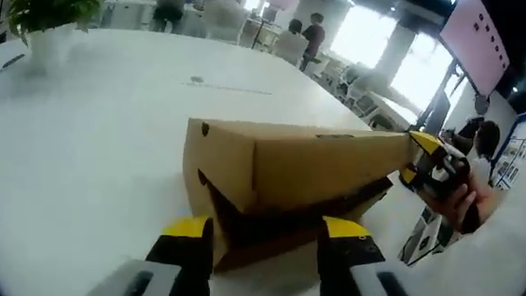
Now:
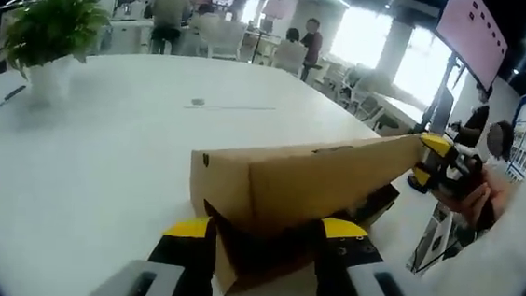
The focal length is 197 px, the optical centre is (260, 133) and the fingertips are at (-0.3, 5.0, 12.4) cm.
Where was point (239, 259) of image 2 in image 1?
[232, 229]
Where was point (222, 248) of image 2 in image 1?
[216, 221]
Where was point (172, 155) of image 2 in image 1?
[167, 127]
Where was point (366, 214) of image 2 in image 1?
[359, 200]
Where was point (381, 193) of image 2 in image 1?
[376, 184]
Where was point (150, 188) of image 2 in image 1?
[143, 158]
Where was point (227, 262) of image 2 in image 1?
[218, 233]
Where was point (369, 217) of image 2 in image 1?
[361, 203]
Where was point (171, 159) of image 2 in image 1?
[166, 131]
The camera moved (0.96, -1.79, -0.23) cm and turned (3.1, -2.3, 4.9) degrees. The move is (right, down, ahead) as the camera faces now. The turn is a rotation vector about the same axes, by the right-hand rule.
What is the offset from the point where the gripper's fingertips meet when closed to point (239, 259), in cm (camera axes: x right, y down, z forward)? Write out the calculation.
Match in image 1: (232, 229)
Lens distortion: too large to triangulate
Estimated depth ~ 14.2 cm
Right of the camera ~ -1.8 cm
Down from the camera ~ 10.7 cm
Offset = (right, down, depth) - fingertips = (-1.8, 10.7, 14.2) - (-0.3, 5.0, 12.4) = (-1.5, 5.7, 1.8) cm
Is that point where the fingertips would close? no
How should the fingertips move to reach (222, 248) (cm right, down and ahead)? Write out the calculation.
Match in image 1: (216, 221)
Lens distortion: too large to triangulate
Estimated depth ~ 14.7 cm
Right of the camera ~ -3.3 cm
Down from the camera ~ 10.0 cm
Offset = (right, down, depth) - fingertips = (-3.3, 10.0, 14.7) - (-0.3, 5.0, 12.4) = (-3.0, 5.0, 2.3) cm
Is that point where the fingertips would close? no
